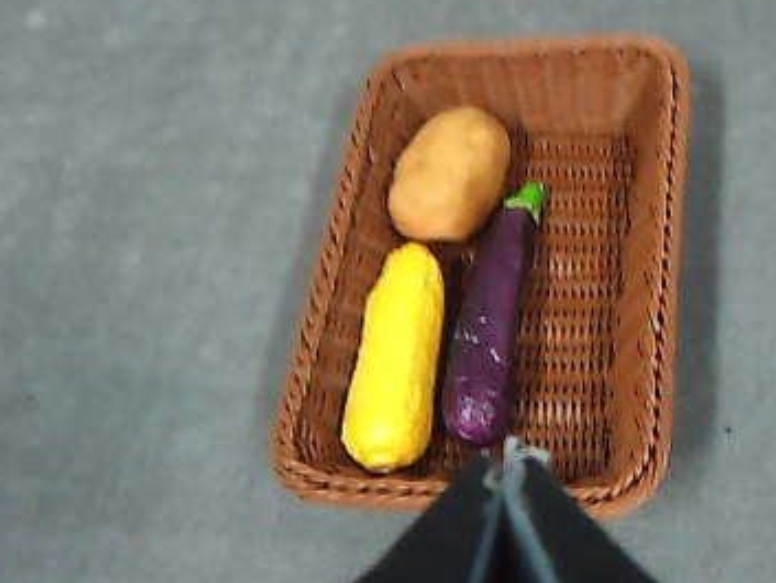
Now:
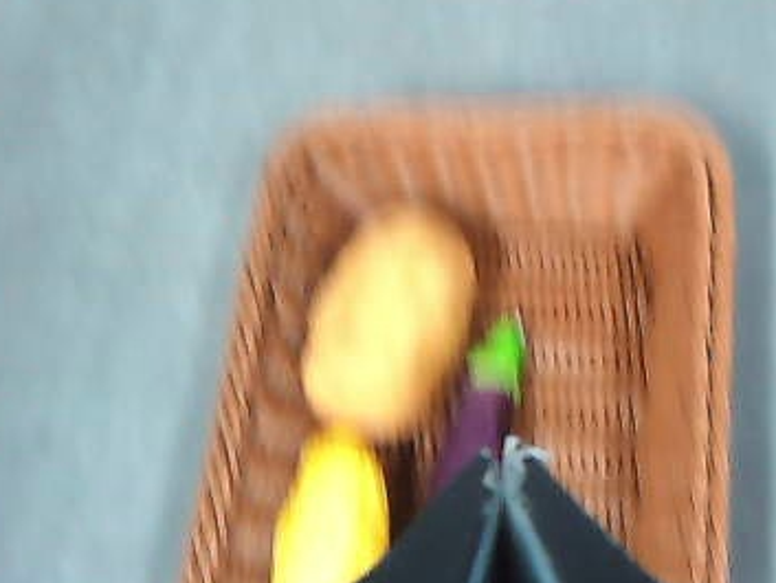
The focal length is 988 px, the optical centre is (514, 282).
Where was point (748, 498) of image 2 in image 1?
[701, 296]
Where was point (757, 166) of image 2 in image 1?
[711, 93]
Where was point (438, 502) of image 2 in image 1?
on the gripper
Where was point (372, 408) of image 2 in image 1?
[436, 214]
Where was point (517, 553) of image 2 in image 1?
on the gripper
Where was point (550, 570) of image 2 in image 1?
on the gripper
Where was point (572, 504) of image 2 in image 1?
on the gripper
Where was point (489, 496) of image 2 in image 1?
on the gripper
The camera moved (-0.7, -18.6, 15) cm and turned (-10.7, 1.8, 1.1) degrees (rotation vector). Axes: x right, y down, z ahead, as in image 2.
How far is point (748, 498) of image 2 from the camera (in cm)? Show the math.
In image 1: (701, 296)
Lens distortion: small
With the camera's turn undone = (701, 296) rotated by (10.7, -1.8, -1.1) degrees = (670, 107)
Parallax in y = 107 - 498 = -391 px
Pixels from centre = 107 - 282 = -175 px
Depth = (focal length * move down - pixels from centre * move ahead) / parallax = (988 * (-18.6) - (-175) * 15) / (-391) = (-18376.8 - (-2625)) / (-391) = -15751.8 / (-391) = 40.3 cm
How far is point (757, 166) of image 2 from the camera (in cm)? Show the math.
In image 1: (711, 93)
Lens distortion: small
With the camera's turn undone = (711, 93) rotated by (10.7, -1.8, -1.1) degrees = (683, -110)
Parallax in y = -110 - 166 = -276 px
Pixels from centre = -110 - 282 = -392 px
Depth = (focal length * move down - pixels from centre * move ahead) / parallax = (988 * (-18.6) - (-392) * 15) / (-276) = (-18376.8 - (-5880)) / (-276) = -12496.8 / (-276) = 45.3 cm
